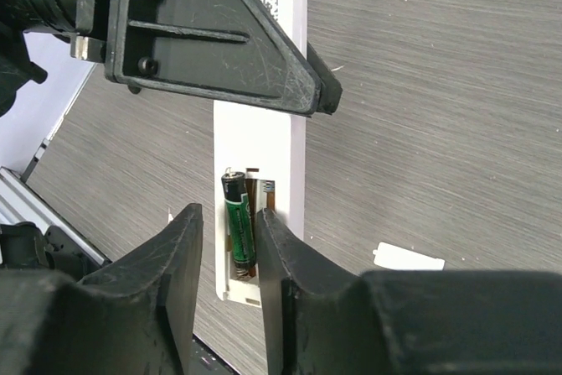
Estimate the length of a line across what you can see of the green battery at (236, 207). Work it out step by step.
Actual span ≈ 4.6 cm
Endpoints: (232, 171), (246, 274)
Apparent span = √((246 − 232)² + (274 − 171)²) = 104 px
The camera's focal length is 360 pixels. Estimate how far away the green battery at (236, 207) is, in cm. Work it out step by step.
Depth = focal length × actual span ÷ apparent span = 360 × 4.6 ÷ 104 = 15.9 cm
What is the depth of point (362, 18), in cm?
46.8
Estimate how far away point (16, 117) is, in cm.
68.2
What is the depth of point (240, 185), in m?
0.149
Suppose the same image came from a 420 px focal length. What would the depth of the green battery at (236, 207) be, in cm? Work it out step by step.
Depth = focal length × actual span ÷ apparent span = 420 × 4.6 ÷ 104 = 18.6 cm
